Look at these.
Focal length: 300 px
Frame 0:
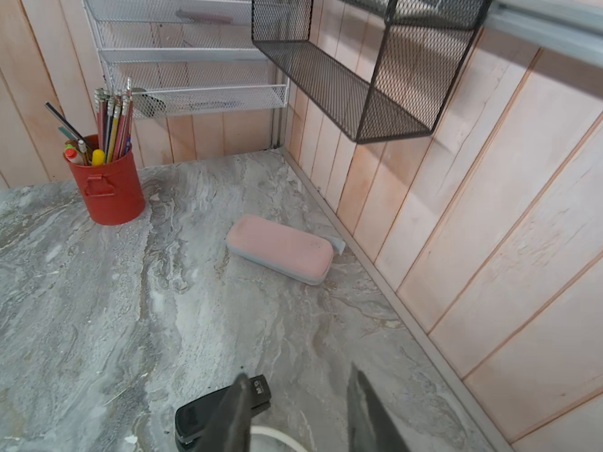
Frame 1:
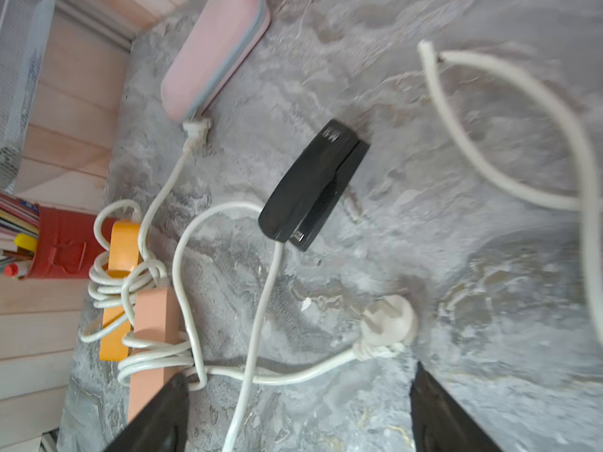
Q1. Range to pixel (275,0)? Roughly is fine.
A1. About 13 in from the camera.

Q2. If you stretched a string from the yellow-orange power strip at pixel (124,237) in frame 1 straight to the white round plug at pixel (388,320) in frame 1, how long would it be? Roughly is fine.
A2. It's about 12 in.

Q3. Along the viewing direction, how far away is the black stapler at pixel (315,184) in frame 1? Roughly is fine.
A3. 9 in or so.

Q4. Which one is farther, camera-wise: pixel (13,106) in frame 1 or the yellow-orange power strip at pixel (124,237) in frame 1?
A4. The farther one is pixel (13,106) in frame 1.

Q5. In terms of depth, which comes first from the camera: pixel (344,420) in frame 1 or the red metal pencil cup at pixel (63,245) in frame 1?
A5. Pixel (344,420) in frame 1, by the look of it.

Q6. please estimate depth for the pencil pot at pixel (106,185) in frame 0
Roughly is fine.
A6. Close to 19 in.

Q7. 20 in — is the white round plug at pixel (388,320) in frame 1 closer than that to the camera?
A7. Yes.

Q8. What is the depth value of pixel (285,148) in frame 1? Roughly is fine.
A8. Roughly 12 in.

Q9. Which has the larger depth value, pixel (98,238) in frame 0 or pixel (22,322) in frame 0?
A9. My answer is pixel (98,238) in frame 0.

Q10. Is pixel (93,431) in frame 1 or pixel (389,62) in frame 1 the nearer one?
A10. Pixel (389,62) in frame 1 is in front.

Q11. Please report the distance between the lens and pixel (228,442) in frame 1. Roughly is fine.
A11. About 11 in from the camera.

